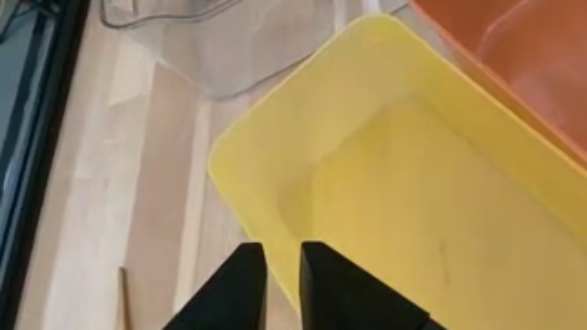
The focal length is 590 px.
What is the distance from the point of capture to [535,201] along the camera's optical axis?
1.006 feet

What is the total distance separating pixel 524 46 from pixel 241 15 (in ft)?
0.693

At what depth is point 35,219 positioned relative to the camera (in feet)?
1.516

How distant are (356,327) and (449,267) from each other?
0.249m

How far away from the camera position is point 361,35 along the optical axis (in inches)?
12.67

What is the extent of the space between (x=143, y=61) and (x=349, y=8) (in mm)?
183

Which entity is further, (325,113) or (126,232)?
(126,232)

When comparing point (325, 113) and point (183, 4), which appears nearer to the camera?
point (325, 113)

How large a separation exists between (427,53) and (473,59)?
0.027 meters

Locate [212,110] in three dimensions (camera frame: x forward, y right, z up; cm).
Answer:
(43.2, -6.1, 4.0)

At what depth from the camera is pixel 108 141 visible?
0.466 m

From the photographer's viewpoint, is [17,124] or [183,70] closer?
[183,70]

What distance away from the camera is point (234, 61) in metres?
0.444

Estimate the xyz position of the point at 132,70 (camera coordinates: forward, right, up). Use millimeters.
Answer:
(491, -138, 81)

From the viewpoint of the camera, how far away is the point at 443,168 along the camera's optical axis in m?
0.336

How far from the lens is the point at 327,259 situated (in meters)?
0.098

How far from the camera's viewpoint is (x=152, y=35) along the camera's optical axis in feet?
1.643

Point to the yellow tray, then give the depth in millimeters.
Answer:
[436, 201], 329 millimeters
